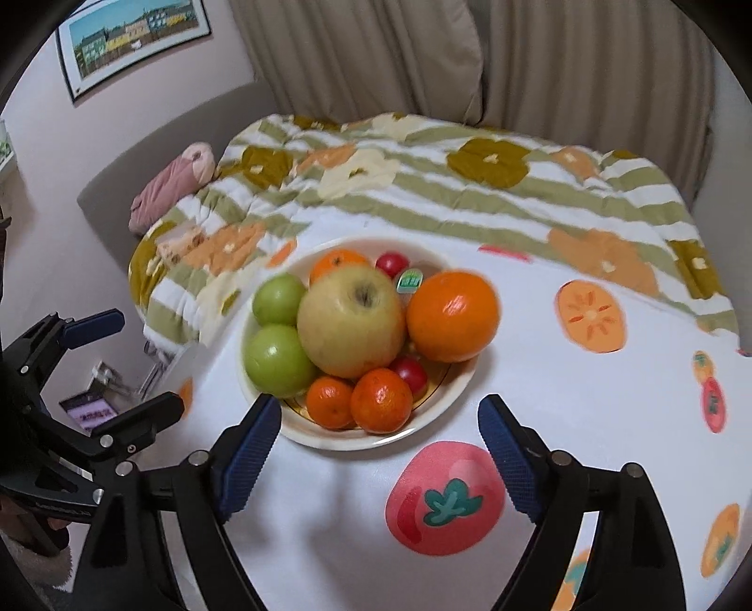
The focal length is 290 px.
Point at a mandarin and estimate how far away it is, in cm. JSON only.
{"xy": [455, 308], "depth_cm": 15.5}
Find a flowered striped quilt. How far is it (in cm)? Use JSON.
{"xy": [609, 217], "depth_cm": 49.4}
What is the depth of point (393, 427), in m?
0.156
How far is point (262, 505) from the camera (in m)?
0.173
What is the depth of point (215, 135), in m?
0.906
